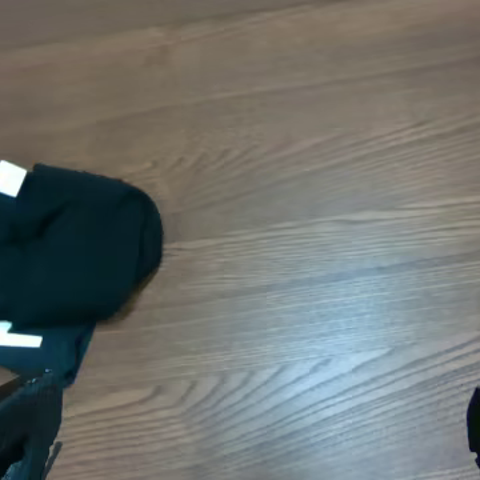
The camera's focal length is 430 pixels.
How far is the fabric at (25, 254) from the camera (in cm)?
44.9
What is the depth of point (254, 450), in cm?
42.4
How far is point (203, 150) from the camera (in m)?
0.572
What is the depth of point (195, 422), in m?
0.436
